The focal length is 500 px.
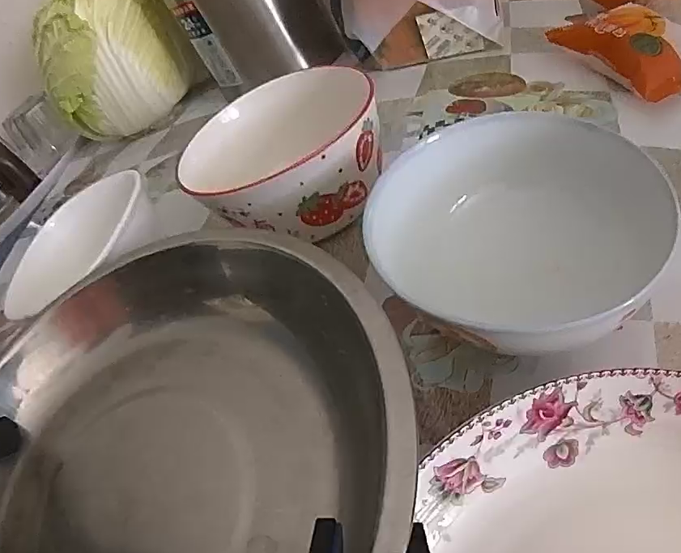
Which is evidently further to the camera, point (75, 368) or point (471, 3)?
point (471, 3)

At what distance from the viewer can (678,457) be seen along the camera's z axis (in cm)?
13.0

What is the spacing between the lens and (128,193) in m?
0.31

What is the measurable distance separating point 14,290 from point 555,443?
1.047 feet

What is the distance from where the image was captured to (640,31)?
25.4 cm

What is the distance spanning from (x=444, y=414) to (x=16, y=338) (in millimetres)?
211

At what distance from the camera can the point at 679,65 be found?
244 mm

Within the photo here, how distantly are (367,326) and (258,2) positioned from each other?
0.36m

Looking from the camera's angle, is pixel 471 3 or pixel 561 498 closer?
pixel 561 498

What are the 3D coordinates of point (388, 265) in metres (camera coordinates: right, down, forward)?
(0.016, -0.004, 0.170)

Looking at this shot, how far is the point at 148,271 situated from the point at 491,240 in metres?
0.15

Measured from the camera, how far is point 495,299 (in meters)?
0.18

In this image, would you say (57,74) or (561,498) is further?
(57,74)

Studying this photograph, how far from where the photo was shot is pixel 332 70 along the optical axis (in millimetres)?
276

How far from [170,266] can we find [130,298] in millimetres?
28

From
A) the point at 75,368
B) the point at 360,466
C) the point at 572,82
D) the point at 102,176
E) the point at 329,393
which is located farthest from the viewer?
the point at 102,176

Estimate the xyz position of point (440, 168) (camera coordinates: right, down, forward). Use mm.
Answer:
(41, -48, 207)

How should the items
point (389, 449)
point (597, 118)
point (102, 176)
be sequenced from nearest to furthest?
point (389, 449) < point (597, 118) < point (102, 176)

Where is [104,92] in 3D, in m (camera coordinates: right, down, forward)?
(-0.232, -0.198, 0.440)

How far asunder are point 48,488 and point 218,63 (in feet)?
1.24

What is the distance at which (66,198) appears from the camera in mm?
498

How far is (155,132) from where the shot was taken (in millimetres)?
502

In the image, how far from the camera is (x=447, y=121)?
30.9cm
